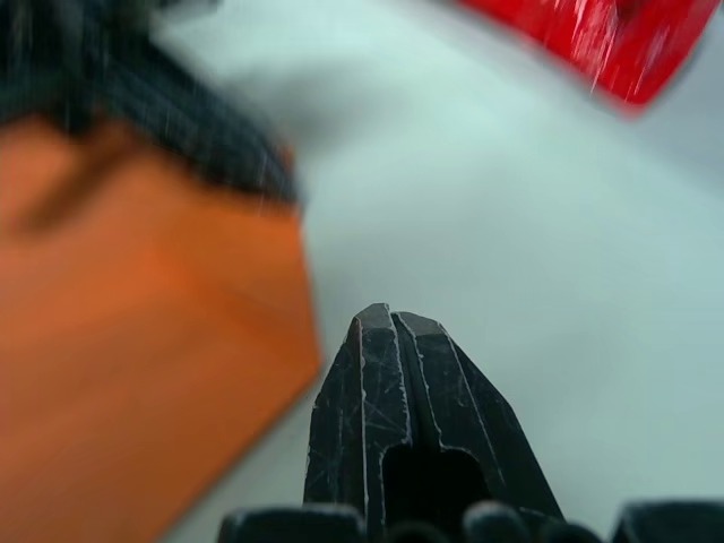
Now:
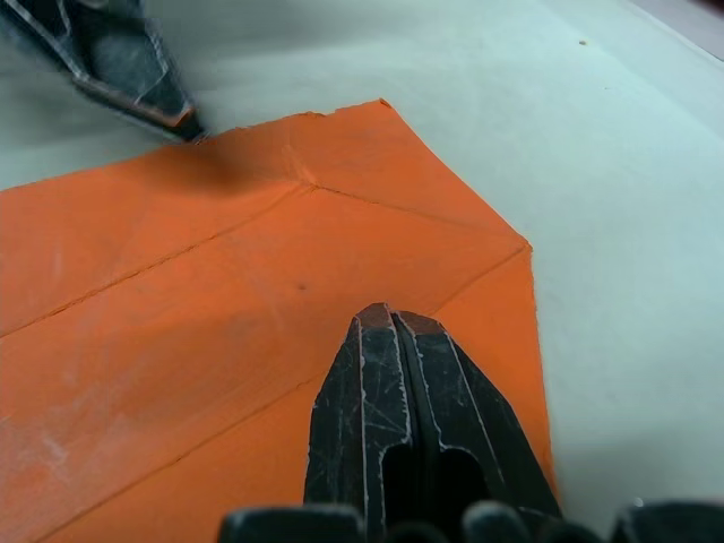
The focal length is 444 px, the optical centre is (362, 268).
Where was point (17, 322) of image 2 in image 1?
out of view
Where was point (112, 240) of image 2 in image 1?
out of view
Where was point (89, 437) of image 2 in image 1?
out of view
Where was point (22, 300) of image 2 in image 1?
out of view
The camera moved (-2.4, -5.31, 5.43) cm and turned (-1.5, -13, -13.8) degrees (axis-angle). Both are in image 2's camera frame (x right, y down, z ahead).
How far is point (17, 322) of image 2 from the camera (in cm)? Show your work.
Match in image 1: out of view, so can't triangulate
Estimated depth ≈ 9.7 cm
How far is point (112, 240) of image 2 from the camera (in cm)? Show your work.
Match in image 1: out of view, so can't triangulate
Estimated depth ≈ 11.0 cm
